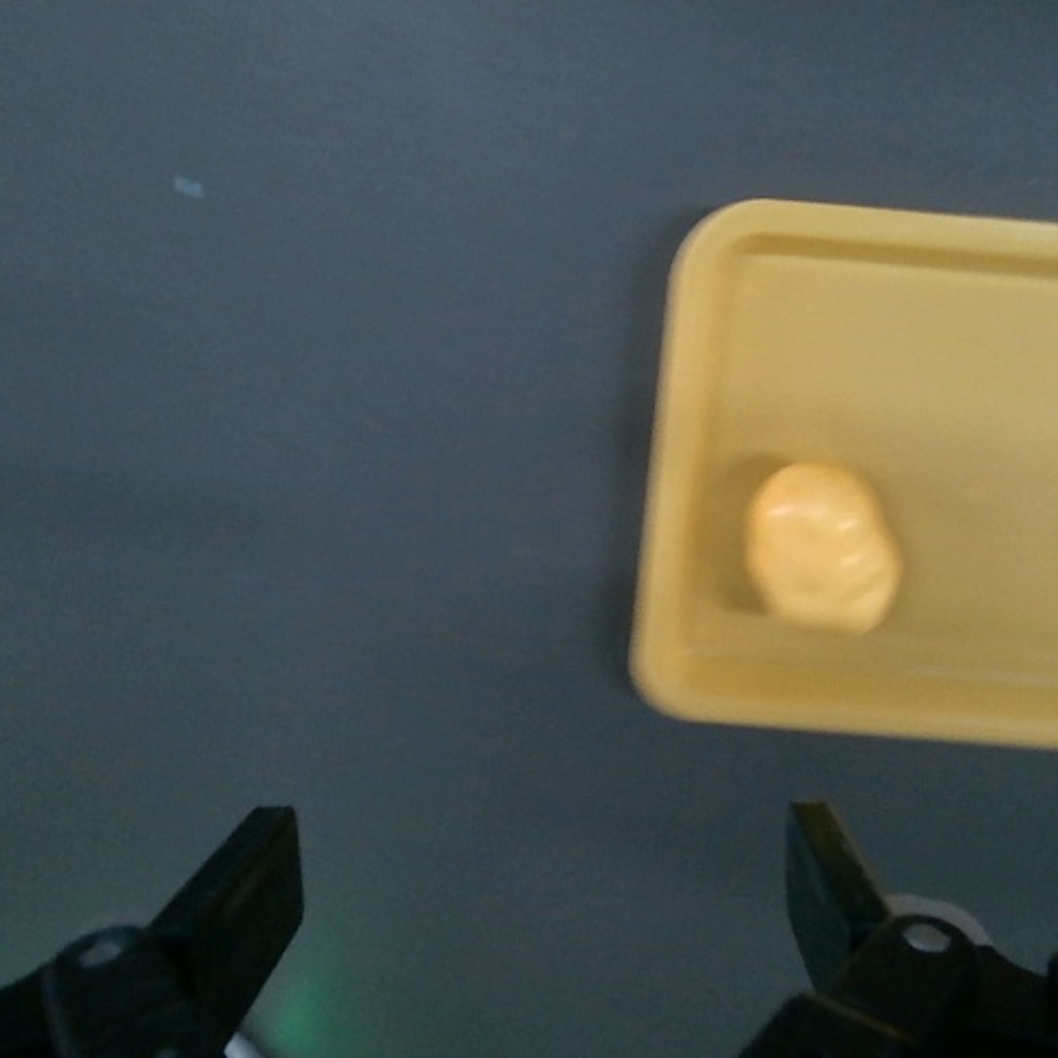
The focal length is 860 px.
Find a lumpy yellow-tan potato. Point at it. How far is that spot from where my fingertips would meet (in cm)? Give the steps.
Where the fingertips would meet: at (546, 861), depth ≈ 16.4 cm
Lumpy yellow-tan potato: at (821, 549), depth ≈ 41.0 cm
Ahead = object depth - fingertip depth = 41.0 - 16.4 = 24.6 cm
Right of the fingertips ≈ 11.6 cm
Down from the fingertips ≈ -5.7 cm
Straight-line distance = √(ahead² + right² + down²) = √(24.6² + 11.6² + (-5.7)²) = 27.8 cm
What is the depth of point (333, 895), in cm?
56.1
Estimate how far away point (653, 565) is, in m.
0.435
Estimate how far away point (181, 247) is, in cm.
40.6
